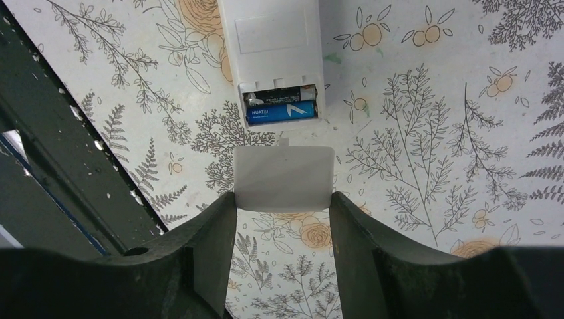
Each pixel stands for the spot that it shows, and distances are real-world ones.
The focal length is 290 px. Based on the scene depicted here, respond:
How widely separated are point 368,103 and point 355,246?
12.8 centimetres

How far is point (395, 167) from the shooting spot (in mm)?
213

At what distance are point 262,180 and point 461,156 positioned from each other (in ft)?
0.51

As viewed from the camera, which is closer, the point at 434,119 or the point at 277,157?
the point at 277,157

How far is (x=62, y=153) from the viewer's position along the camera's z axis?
0.687 feet

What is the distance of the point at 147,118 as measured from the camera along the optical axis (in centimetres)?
19.8

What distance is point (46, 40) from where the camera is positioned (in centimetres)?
17.6

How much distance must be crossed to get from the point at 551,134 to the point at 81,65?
322mm

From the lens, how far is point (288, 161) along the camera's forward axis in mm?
139

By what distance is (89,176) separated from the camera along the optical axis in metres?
0.22

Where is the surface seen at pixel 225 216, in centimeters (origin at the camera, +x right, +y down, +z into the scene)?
(-2.3, 2.1, 11.2)

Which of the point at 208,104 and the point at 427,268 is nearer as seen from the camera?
the point at 427,268

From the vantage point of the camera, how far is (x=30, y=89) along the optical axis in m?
0.19

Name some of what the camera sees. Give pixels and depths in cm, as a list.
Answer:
- remote control [276,46]: 16.1 cm

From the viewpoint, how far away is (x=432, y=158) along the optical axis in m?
0.21

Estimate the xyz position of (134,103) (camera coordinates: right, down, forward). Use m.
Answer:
(-0.102, -0.040, 0.193)

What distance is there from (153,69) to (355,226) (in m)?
0.16

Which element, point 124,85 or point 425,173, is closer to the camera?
point 124,85
